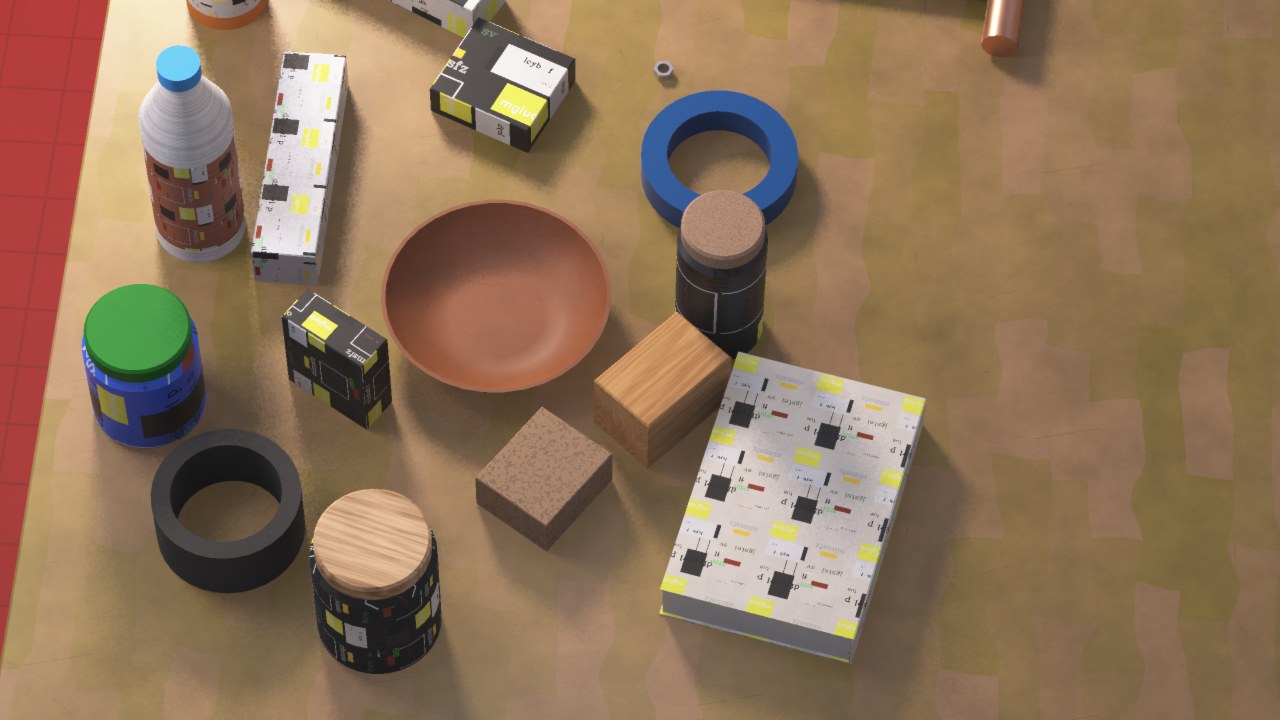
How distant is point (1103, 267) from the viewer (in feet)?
9.92

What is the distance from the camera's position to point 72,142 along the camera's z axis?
12.622ft

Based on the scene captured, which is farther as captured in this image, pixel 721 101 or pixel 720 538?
pixel 721 101

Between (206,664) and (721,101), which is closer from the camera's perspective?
(206,664)

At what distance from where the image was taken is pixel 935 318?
9.836ft

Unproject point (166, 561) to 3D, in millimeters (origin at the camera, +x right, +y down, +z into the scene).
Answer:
(-323, 138, 2883)

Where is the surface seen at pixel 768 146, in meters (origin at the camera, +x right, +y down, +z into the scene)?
(0.093, -0.154, 3.057)

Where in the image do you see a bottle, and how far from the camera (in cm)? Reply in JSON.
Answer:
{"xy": [191, 160], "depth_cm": 291.0}

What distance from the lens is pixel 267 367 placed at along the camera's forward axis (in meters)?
2.97

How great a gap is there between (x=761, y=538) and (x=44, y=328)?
42.52 inches

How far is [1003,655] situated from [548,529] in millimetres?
320

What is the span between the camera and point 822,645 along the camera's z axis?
111.96 inches

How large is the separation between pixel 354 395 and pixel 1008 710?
1.634ft

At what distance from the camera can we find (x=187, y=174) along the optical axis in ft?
9.59

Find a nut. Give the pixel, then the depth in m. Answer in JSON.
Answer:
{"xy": [663, 66], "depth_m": 3.109}

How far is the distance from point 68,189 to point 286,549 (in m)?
1.03

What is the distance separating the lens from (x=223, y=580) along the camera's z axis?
2.86 meters

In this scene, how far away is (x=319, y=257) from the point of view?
118.25 inches
